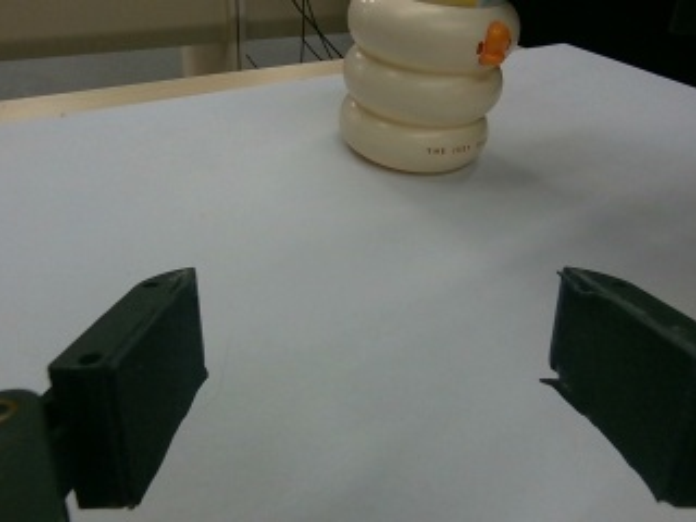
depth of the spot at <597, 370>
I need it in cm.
8.4cm

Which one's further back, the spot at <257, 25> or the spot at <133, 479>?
the spot at <257, 25>

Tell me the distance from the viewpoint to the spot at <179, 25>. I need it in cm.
154.1cm

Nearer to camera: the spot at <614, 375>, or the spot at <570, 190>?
the spot at <614, 375>

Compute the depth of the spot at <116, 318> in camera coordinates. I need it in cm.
7.7cm

